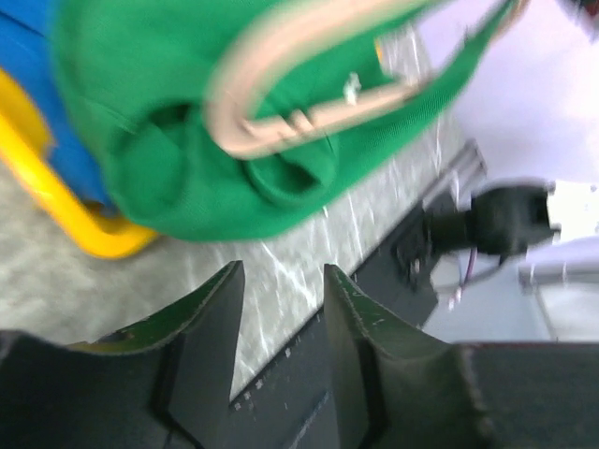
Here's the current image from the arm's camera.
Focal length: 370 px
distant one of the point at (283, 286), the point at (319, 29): the point at (283, 286)
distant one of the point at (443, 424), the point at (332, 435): the point at (332, 435)
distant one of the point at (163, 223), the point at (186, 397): the point at (163, 223)
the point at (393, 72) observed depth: 55 centimeters
